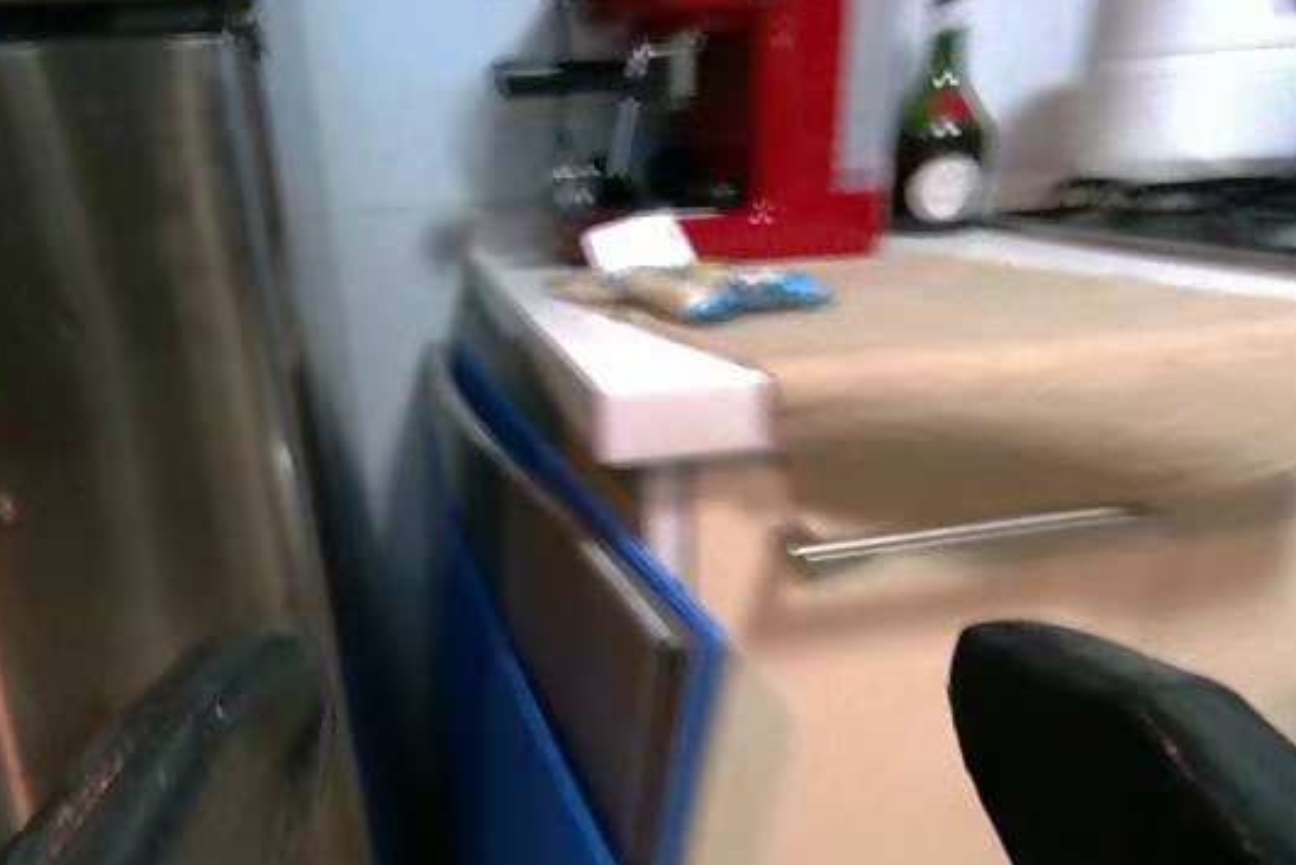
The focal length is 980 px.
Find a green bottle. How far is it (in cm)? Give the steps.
Location: (946, 130)
Edge pixels: (908, 98), (983, 108)
Size in the image = sqrt((983 - 908)^2 + (108 - 98)^2) = 76 px
Actual size: about 6.7 cm
Depth = focal length * actual size / size in the image = 980 * 6.7 / 76 = 86.4 cm
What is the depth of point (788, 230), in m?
0.760
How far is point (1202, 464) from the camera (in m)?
0.474
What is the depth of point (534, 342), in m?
0.572
